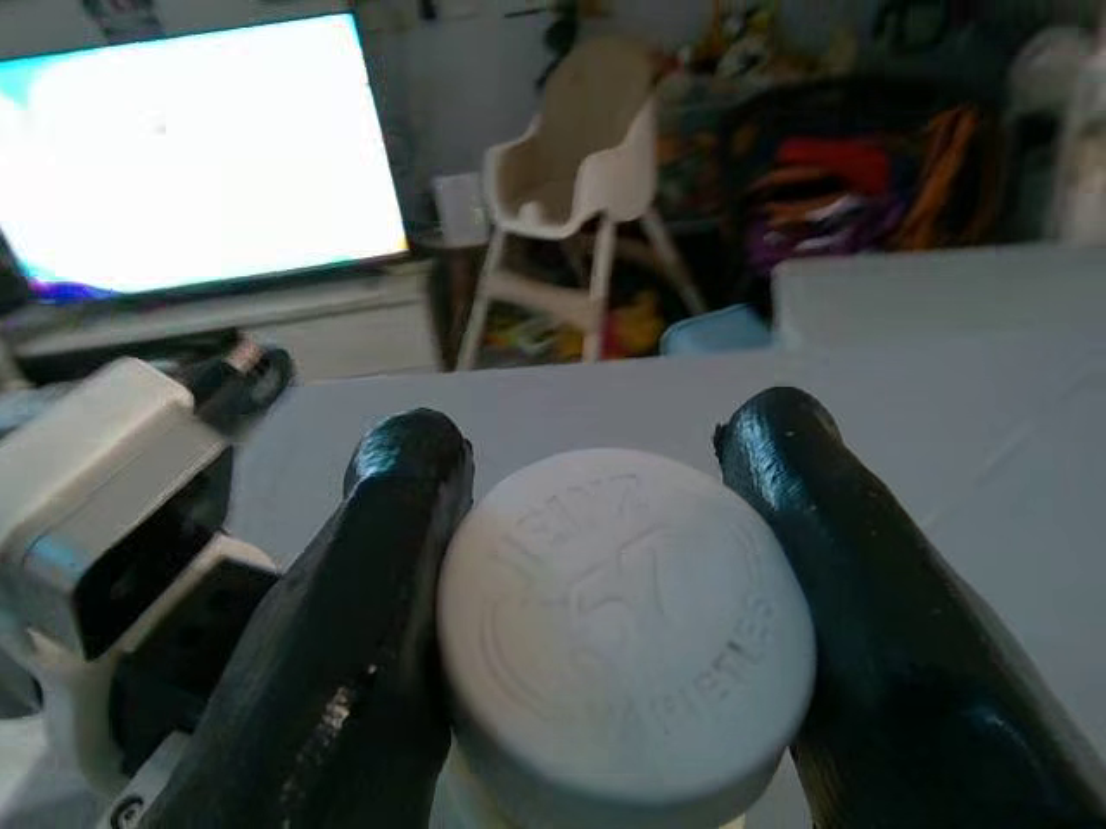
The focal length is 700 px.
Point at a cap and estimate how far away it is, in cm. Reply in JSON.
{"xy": [626, 631], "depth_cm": 6.6}
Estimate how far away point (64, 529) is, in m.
0.14
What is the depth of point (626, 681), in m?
0.06
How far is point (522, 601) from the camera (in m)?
0.07
